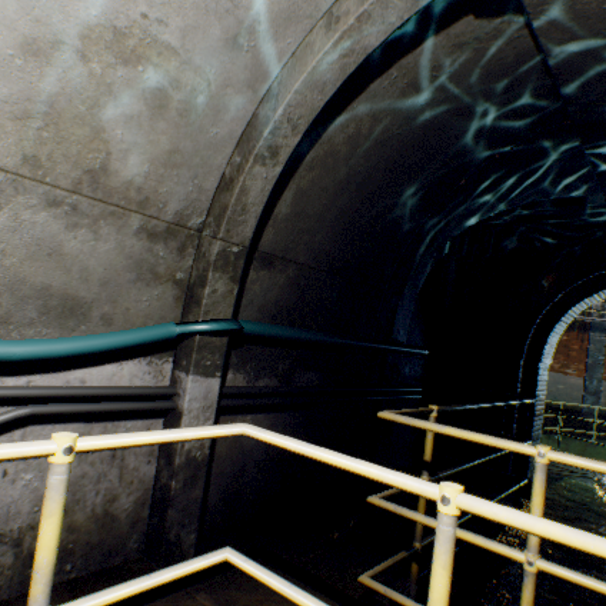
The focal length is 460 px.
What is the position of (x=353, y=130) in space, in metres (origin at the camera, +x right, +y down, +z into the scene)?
(0.40, -1.31, 3.53)

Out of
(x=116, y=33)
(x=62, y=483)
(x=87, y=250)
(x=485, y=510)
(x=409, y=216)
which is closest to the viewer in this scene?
(x=485, y=510)

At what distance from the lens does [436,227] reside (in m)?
5.09

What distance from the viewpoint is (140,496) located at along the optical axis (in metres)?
3.10

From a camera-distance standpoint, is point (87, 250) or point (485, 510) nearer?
point (485, 510)

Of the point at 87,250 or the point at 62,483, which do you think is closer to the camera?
the point at 62,483

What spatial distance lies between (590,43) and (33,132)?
337 centimetres

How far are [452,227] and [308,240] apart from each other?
216 centimetres

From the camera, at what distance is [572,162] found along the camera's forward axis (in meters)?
4.76

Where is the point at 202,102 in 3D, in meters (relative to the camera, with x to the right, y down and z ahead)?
(-0.59, -1.19, 2.80)

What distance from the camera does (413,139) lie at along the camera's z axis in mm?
3876

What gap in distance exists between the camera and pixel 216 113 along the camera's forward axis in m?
2.89

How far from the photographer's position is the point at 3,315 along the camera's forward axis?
2438 mm

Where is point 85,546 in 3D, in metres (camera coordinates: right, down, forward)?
(-1.33, 1.50, 2.84)

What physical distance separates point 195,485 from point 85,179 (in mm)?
2064

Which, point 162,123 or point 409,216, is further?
point 409,216

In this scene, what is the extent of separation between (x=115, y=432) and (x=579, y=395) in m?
21.7

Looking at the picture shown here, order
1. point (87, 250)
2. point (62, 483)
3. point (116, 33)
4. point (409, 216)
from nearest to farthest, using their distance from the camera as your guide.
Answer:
point (62, 483), point (116, 33), point (87, 250), point (409, 216)

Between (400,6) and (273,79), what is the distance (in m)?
0.85

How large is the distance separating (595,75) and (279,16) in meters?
2.31

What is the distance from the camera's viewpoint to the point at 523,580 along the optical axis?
81.1 inches

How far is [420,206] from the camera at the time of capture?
15.3 feet

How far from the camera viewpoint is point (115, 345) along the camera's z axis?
2.72 meters
